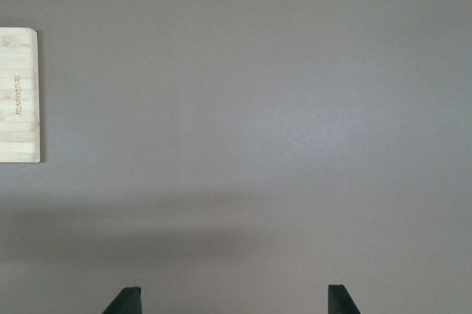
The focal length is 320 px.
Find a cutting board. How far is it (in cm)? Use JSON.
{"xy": [14, 45], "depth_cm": 56.4}
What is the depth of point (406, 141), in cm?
58.4
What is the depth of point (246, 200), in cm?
59.4
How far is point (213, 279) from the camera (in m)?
0.60
